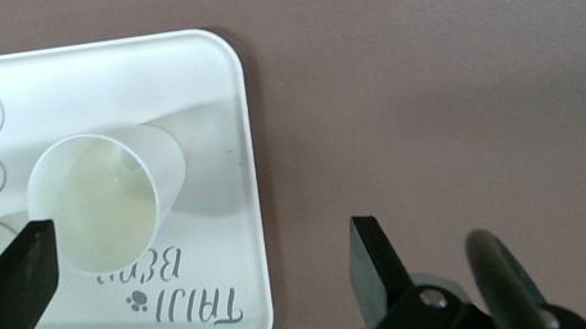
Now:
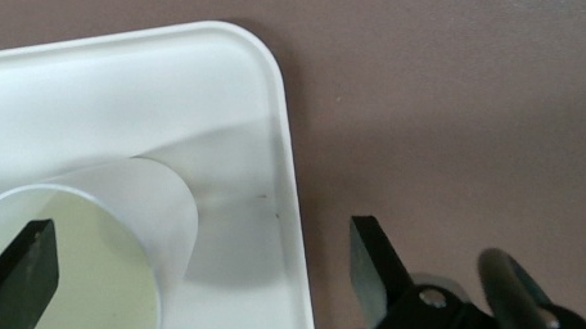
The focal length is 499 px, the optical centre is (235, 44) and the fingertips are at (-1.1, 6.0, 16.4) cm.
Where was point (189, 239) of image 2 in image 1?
[178, 178]
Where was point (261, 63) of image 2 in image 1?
[228, 59]
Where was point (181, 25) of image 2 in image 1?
[172, 32]
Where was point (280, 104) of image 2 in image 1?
[241, 87]
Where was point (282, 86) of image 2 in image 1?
[242, 75]
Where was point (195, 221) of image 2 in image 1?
[183, 168]
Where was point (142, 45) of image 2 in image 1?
[144, 46]
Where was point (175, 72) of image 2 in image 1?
[168, 65]
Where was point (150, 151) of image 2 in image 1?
[151, 120]
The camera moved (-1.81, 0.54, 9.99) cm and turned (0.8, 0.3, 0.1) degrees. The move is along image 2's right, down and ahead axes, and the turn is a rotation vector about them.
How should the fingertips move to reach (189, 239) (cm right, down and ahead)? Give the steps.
Same point in image 1: (178, 178)
Lens distortion: small
Corrected for the turn = (178, 178) rotated by (-0.8, -0.3, -0.1) degrees = (175, 186)
Disparity in y = 186 - 239 = -53 px
Pixels from centre = 186 - 44 = 142 px
Depth = (focal length * move down - pixels from centre * move ahead) / disparity = (499 * 0.54 - 142 * 9.99) / (-53) = (269.46 - 1418.58) / (-53) = -1149.12 / (-53) = 21.7 cm
Right of the camera = (x - centre x) * depth / focal length = (189 - 235) * 21.7 / 499 = -2.0 cm
Down from the camera = (y - centre y) * depth / focal length = (239 - 44) * 21.7 / 499 = 8.5 cm
Offset = (right, down, depth) - fingertips = (-2.0, 8.5, 21.7) - (-1.1, 6.0, 16.4) = (-0.9, 2.5, 5.3) cm
Between the fingers? no
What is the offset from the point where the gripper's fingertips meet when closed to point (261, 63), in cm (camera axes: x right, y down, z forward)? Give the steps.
Same point in image 1: (228, 59)
Lens distortion: small
Corrected for the turn = (228, 59) rotated by (-0.8, -0.3, -0.1) degrees = (225, 66)
Disparity in x = 225 - 261 = -36 px
Pixels from centre = 225 - 235 = -10 px
Depth = (focal length * move right - pixels from centre * move ahead) / disparity = (499 * (-1.81) - (-10) * 9.99) / (-36) = (-903.19 - (-99.9)) / (-36) = -803.29 / (-36) = 22.3 cm
Right of the camera = (x - centre x) * depth / focal length = (261 - 235) * 22.3 / 499 = 1.2 cm
Down from the camera = (y - centre y) * depth / focal length = (63 - 44) * 22.3 / 499 = 0.8 cm
Offset = (right, down, depth) - fingertips = (1.2, 0.8, 22.3) - (-1.1, 6.0, 16.4) = (2.3, -5.2, 5.9) cm
Between the fingers? no
